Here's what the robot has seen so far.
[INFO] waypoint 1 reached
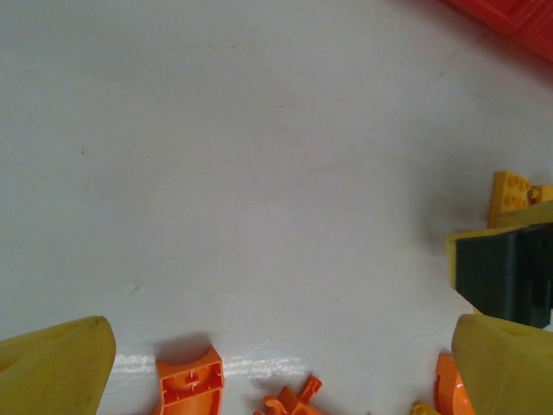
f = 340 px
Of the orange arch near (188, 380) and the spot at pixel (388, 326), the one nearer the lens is the orange arch near (188, 380).
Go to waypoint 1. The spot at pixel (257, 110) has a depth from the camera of 198 mm.
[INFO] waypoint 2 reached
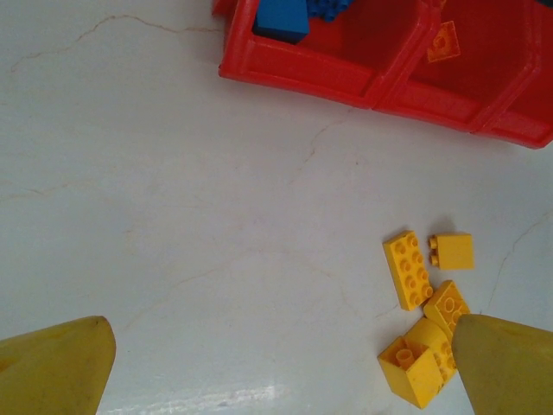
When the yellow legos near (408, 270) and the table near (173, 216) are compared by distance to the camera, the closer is the table.
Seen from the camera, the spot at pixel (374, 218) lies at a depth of 290 mm.
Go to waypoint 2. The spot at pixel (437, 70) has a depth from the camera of 330 mm.
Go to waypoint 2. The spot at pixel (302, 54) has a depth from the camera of 211 mm.
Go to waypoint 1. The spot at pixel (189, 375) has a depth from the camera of 172 mm.
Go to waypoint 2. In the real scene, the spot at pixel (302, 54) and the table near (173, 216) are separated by 129 mm, point to point.
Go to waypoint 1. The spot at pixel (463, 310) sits 281 mm from the camera.
